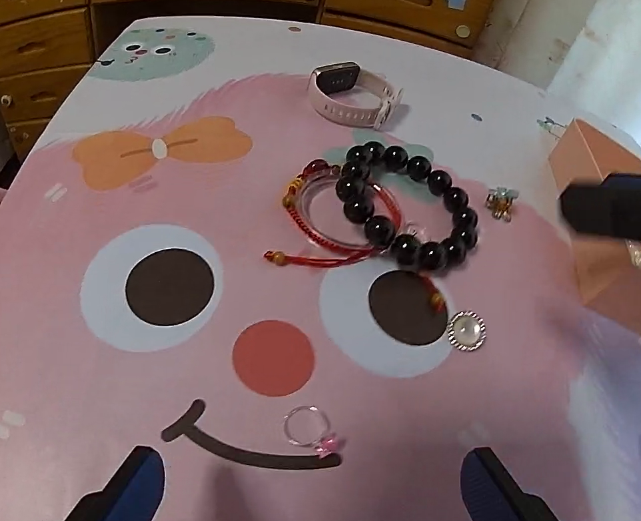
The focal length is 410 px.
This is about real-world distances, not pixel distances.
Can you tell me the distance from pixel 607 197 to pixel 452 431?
0.114 metres

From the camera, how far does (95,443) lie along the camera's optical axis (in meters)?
0.129

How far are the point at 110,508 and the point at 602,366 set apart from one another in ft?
0.827

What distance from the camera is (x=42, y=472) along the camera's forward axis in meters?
0.117

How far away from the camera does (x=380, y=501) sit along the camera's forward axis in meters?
0.136

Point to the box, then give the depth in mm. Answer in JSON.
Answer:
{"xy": [610, 284], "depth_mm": 202}

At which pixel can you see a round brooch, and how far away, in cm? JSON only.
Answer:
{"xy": [467, 331], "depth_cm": 19.1}

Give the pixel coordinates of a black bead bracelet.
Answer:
(410, 204)

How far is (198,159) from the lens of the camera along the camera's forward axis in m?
0.230

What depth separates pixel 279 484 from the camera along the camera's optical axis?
13.4 centimetres

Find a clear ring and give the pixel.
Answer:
(308, 427)

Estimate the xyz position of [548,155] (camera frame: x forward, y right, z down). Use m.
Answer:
(0.325, 0.204, -0.104)

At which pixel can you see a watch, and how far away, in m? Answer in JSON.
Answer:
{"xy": [355, 96], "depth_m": 0.304}

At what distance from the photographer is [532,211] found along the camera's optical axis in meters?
0.265

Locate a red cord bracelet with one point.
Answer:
(324, 217)

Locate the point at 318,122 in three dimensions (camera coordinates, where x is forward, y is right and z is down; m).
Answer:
(0.272, -0.001, -0.096)

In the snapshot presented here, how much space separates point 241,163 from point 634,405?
0.279 meters

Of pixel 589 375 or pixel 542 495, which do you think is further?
pixel 589 375

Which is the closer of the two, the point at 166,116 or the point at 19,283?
the point at 19,283

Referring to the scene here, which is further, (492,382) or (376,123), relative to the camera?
(376,123)

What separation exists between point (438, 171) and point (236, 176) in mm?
120

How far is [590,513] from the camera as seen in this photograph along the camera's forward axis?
0.142 m

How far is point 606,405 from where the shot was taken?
181 mm
